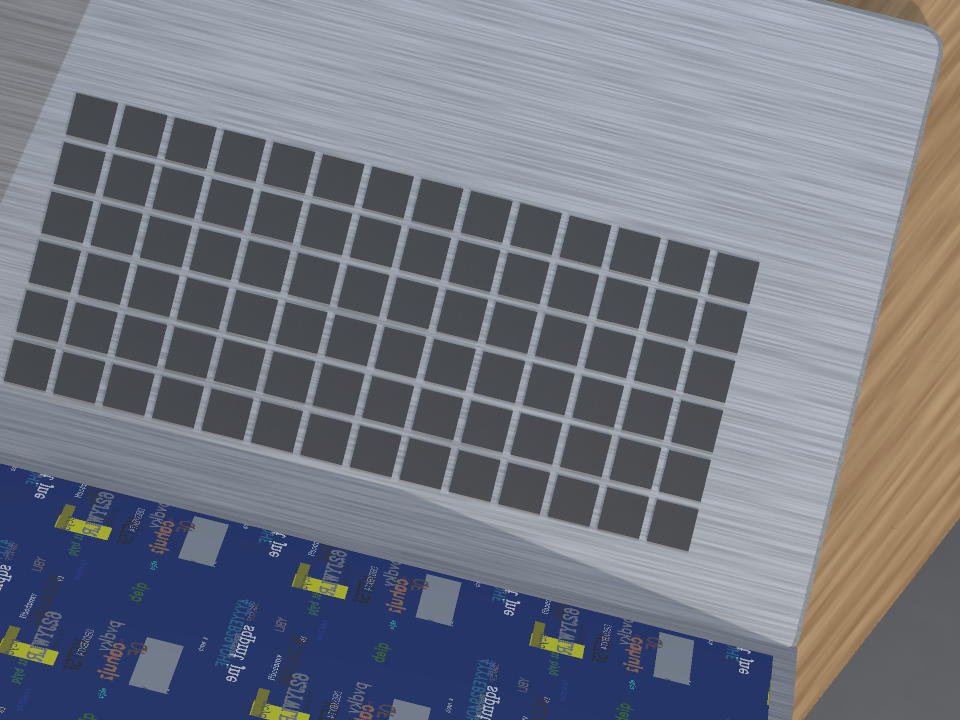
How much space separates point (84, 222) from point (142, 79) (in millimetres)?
58

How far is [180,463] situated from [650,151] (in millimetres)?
211

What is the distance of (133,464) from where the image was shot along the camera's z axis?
1341 millimetres

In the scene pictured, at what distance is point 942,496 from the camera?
135.4cm

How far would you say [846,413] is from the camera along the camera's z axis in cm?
134.1

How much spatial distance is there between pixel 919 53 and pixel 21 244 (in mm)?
343

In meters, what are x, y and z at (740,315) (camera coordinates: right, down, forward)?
(0.097, -0.017, 1.341)

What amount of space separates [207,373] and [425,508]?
9.6 cm

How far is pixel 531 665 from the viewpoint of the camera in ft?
4.225

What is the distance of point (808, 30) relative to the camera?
1.346 meters

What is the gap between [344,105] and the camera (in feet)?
4.412

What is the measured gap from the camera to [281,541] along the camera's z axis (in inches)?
52.21

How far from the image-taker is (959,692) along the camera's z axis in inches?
80.16

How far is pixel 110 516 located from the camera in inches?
51.80

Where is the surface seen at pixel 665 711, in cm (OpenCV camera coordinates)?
(6.6, 12.5, 128.0)

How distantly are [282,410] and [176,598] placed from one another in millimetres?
98

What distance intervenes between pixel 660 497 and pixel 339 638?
142 millimetres

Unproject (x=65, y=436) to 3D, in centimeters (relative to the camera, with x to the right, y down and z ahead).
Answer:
(-15.5, 2.9, 134.1)
